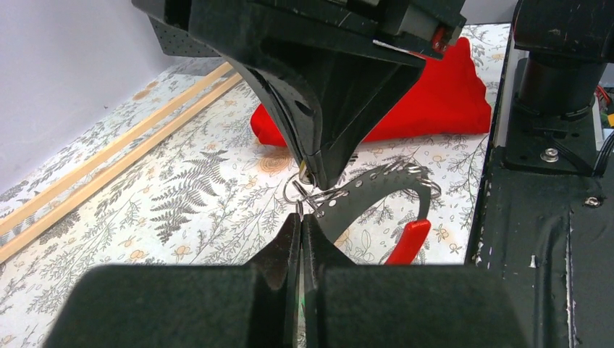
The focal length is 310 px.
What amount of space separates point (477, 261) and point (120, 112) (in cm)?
68.3

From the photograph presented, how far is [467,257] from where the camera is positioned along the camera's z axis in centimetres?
25.5

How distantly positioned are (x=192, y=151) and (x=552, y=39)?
1.448ft

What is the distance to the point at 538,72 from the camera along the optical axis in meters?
0.300

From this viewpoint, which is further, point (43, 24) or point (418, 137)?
point (43, 24)

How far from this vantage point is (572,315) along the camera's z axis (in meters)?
0.207

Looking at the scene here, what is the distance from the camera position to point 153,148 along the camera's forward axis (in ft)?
1.654

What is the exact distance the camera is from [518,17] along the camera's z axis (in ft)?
0.883

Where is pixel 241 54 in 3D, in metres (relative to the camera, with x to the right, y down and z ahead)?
(-0.014, -0.025, 0.064)

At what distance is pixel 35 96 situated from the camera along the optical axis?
1.831ft

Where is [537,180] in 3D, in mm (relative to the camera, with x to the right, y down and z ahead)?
(211, 3, 284)

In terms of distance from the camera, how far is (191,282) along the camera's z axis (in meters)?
0.034

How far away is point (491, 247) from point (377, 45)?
0.226 metres

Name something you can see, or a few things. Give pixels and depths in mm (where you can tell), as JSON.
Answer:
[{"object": "cloth", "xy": [435, 93], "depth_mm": 347}, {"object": "keyring", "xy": [295, 192]}]

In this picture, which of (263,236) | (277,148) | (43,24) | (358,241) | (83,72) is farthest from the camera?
(83,72)

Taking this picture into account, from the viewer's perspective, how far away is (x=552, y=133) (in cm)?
30.3

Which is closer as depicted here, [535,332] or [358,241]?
[535,332]

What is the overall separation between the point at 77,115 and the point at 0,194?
18.9 cm
